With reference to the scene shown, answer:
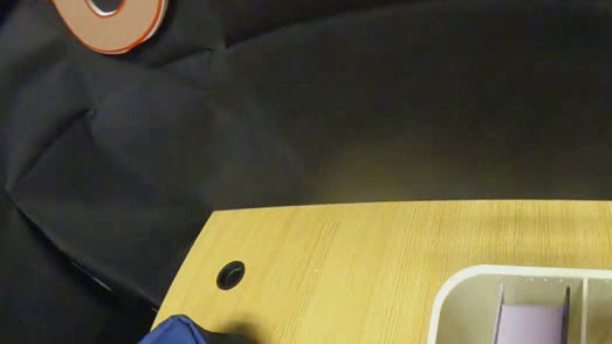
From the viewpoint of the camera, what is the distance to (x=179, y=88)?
436 mm

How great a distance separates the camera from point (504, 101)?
305mm

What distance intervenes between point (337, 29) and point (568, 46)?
0.186 metres

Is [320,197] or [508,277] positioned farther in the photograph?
[320,197]

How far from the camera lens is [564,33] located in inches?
8.71

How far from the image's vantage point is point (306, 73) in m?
0.365

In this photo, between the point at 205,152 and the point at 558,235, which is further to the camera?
the point at 205,152

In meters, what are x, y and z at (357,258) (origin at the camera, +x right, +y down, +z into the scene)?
(0.066, 0.126, 0.478)

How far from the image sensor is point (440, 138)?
383 mm

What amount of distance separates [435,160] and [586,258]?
8.64 inches

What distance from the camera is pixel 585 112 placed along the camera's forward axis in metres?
0.272

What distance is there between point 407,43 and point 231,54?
178 millimetres

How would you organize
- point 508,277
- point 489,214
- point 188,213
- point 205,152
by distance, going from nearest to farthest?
point 508,277
point 489,214
point 205,152
point 188,213

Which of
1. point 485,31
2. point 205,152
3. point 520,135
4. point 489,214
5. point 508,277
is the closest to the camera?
point 508,277

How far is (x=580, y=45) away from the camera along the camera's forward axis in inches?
8.71

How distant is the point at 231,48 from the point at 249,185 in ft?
0.911

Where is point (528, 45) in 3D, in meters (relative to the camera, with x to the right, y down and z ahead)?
(0.156, -0.124, 0.246)

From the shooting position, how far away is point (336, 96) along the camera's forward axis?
38.1 centimetres

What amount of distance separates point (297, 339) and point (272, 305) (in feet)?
0.246

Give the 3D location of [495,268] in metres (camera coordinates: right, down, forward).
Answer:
(0.102, 0.059, 0.179)

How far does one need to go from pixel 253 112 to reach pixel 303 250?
0.766 feet

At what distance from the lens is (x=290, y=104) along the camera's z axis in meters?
0.412

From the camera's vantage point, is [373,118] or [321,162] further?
[321,162]
